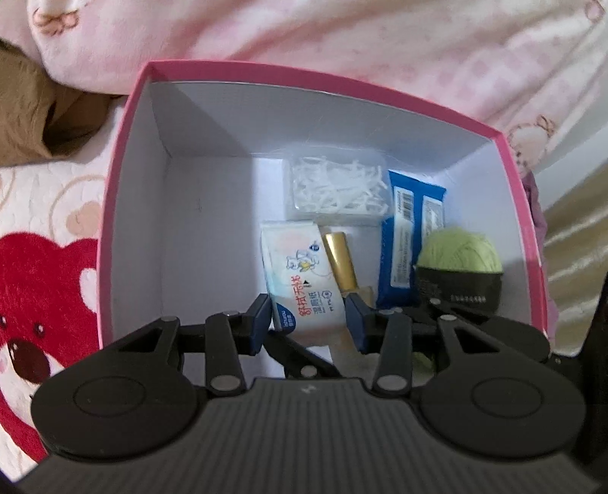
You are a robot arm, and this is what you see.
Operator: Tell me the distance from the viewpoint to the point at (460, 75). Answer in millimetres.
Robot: 203 millimeters
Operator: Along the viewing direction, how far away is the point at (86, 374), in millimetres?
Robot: 52 millimeters
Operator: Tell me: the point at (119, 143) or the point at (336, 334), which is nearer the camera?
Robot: the point at (119, 143)
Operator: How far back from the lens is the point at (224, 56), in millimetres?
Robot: 168 millimeters
